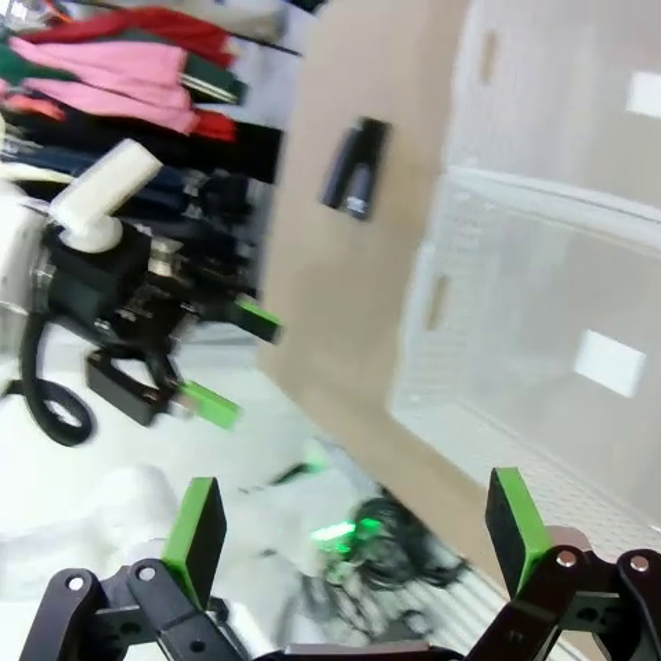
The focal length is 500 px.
- Determine whether the stapler at column 356, row 169 is narrower than 0.039 m. Answer yes or no.
= no
- Looking at this photo, what's the depth of the stapler at column 356, row 169? I need it in meters.
= 0.549
